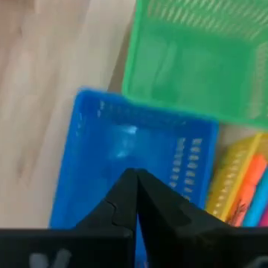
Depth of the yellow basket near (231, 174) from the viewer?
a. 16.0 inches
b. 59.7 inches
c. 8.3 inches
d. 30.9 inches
c

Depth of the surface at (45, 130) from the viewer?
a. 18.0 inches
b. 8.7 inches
b

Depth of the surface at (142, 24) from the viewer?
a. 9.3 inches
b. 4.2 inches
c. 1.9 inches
a

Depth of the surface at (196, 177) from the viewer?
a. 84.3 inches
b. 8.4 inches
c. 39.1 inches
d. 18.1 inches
b

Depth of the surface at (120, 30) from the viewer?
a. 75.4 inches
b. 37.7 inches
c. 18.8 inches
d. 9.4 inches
d

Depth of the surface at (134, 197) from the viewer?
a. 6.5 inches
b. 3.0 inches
b

